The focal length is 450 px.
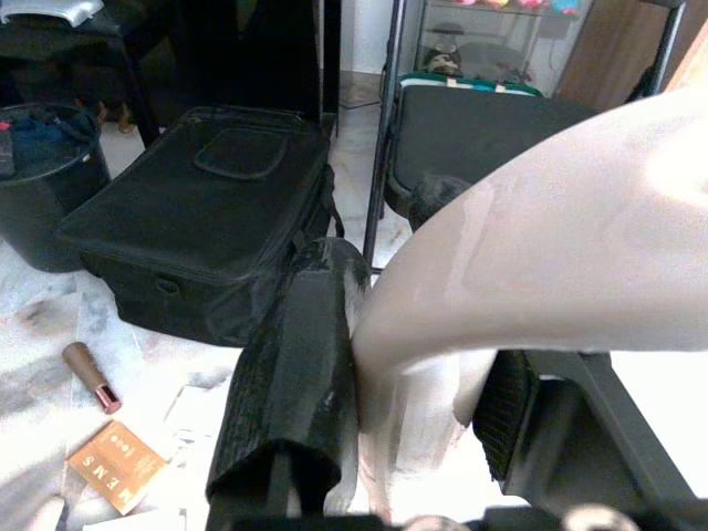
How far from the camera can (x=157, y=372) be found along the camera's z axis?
0.82 m

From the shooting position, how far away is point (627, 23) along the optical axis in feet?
3.43

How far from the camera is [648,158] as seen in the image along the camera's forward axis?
0.210ft

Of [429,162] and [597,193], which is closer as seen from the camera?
[597,193]

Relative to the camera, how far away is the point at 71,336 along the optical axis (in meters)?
0.86

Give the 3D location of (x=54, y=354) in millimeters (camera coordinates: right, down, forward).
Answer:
(-557, 177, 835)

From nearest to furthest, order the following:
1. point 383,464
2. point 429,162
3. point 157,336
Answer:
point 383,464
point 429,162
point 157,336

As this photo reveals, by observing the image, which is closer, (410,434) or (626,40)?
(410,434)

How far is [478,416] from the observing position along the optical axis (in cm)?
7.9

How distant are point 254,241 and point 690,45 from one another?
2.850 ft

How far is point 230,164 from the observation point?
87.0cm

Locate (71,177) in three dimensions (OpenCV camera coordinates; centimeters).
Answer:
(-52.0, -15.3, 82.6)

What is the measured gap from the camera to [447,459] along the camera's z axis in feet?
0.27

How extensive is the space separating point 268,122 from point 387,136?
14.18 inches

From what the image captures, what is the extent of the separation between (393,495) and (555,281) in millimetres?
54

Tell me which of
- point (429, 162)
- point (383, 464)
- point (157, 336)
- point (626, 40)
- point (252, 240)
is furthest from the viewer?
point (626, 40)

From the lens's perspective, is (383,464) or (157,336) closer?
(383,464)

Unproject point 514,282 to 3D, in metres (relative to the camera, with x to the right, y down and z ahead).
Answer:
(0.025, 0.003, 0.069)

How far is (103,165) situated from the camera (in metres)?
0.90

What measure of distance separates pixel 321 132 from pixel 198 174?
0.28m

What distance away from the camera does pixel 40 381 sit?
31.46 inches

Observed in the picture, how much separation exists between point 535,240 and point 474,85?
1.13 m

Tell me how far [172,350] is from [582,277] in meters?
0.89
